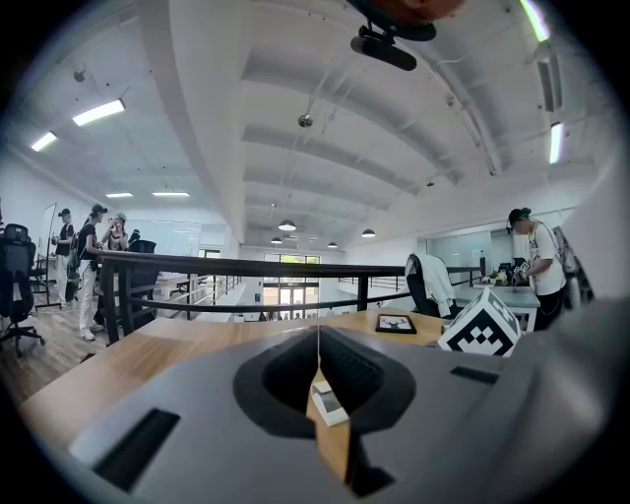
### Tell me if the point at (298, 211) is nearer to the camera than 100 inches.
No

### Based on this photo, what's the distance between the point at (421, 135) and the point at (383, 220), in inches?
150.5 inches

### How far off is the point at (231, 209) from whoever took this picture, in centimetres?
337.2 centimetres

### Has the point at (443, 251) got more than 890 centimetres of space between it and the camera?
No

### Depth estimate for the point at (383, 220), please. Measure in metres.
5.778 metres

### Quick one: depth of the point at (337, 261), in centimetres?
715.7 centimetres

